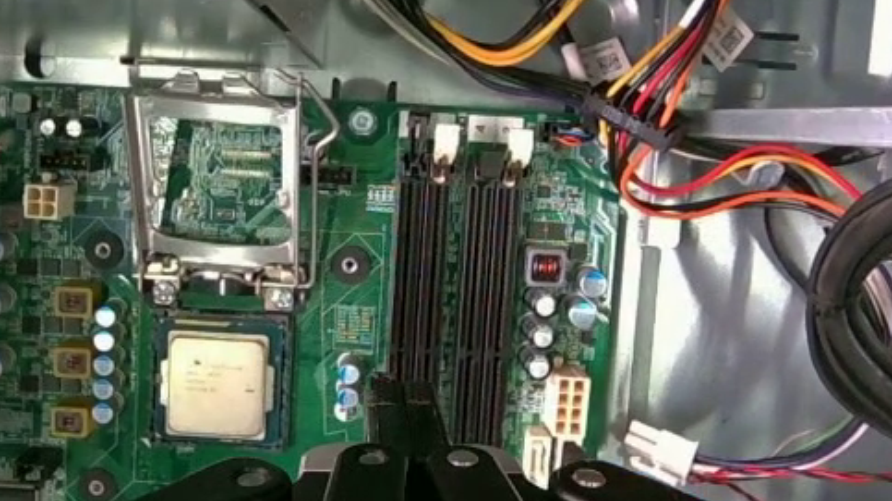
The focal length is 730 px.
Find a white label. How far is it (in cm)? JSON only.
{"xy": [730, 36], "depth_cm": 19.0}
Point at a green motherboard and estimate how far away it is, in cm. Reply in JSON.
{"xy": [468, 244], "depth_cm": 21.8}
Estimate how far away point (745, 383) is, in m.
0.243
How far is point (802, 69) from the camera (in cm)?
22.4
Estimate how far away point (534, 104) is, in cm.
22.4
